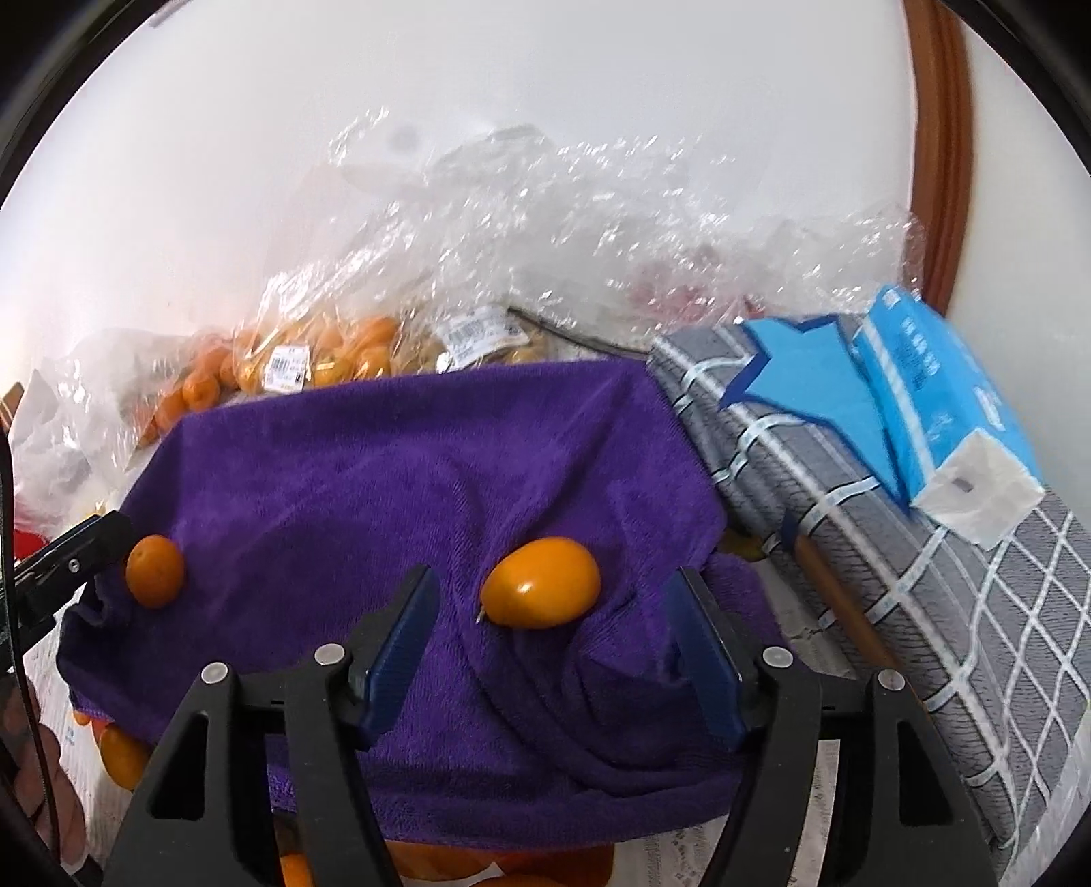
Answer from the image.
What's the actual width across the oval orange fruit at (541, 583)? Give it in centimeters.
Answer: 3.0
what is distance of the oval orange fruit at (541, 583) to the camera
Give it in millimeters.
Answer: 134
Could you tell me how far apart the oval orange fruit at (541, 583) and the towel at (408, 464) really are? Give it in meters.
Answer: 0.111
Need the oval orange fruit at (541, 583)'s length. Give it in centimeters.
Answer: 4.3
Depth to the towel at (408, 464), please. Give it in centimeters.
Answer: 21.0
